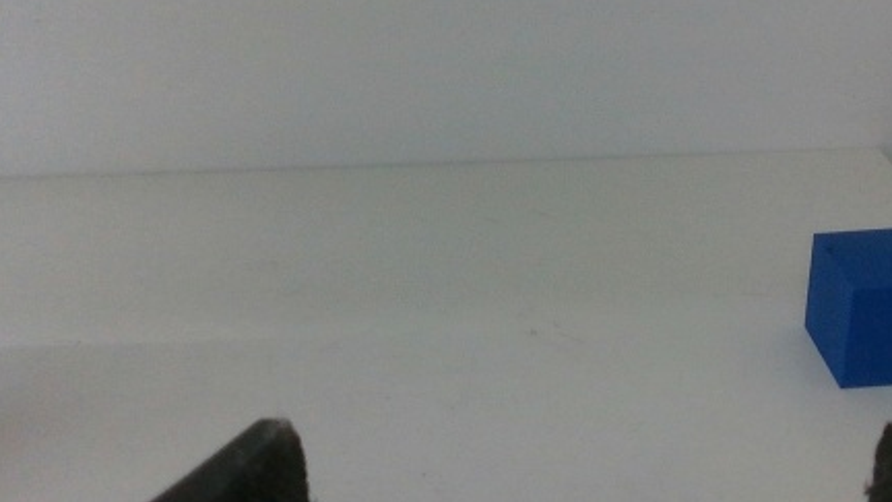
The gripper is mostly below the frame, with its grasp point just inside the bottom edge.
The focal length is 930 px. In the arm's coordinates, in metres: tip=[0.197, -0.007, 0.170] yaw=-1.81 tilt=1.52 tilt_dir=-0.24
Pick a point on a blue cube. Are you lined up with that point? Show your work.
Blue cube: at (888, 304)
Where the gripper would land, going straight down: below the picture
Offset right in the picture ~ 0.128 m
Offset up in the picture ~ 0.243 m
Picture right, in the arm's axes = (cos(yaw), sin(yaw)) = (cos(-1.81), sin(-1.81)) = (-0.237, -0.972)
Picture up, in the arm's axes = (-sin(yaw), cos(yaw)) = (0.972, -0.237)
Move = offset right * picture right + offset up * picture up = 0.128 * (-0.237, -0.972) + 0.243 * (0.972, -0.237) = (0.206, -0.182) m
New position = tip + move = (0.197, -0.007) + (0.206, -0.182) = (0.403, -0.189) m
Distance to move = sqrt(0.206**2 + (-0.182)**2) = 0.275 m
Lined up (within 0.02 m)? 0.275 >= 0.02, so no
